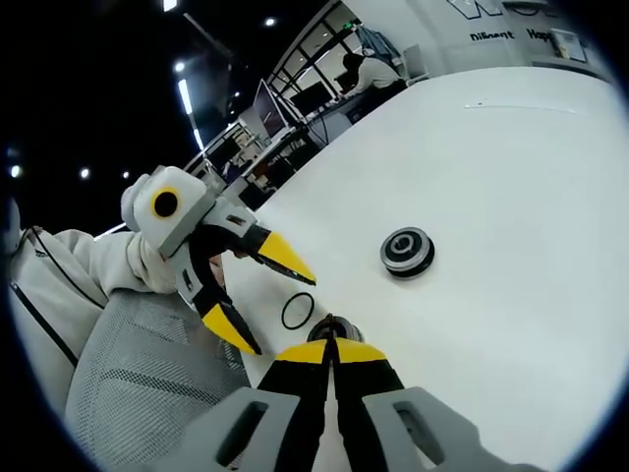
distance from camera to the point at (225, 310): 13.1 cm
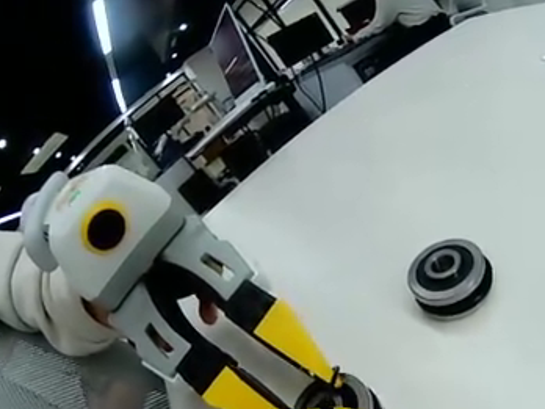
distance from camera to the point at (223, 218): 53.1 cm
